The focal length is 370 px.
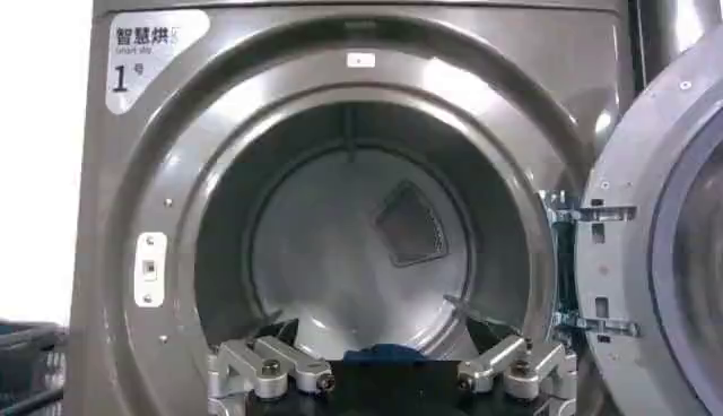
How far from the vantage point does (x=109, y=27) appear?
189mm

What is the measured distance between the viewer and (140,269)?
17.8 cm

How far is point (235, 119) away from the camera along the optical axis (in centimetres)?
18.8

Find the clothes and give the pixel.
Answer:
(383, 353)
